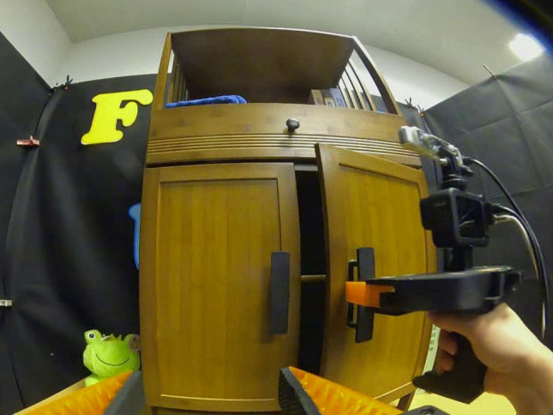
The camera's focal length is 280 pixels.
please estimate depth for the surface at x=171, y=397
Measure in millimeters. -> 374mm
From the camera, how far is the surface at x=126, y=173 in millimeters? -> 904mm
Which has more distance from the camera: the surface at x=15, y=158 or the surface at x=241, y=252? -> the surface at x=15, y=158
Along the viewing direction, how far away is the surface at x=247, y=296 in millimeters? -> 440mm
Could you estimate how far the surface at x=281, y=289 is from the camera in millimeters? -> 416mm
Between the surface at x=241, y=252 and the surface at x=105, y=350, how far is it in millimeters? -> 400mm
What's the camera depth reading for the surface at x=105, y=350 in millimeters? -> 430mm
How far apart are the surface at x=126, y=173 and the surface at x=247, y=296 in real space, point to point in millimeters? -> 757mm
